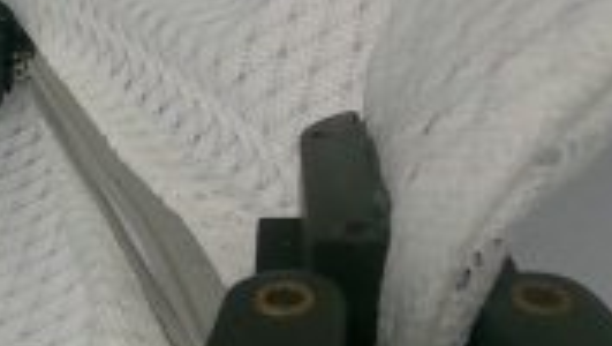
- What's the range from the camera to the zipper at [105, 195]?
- 18.3 centimeters
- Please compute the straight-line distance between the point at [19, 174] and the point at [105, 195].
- 3.3 centimeters
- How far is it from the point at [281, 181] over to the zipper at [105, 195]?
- 4.8 centimeters
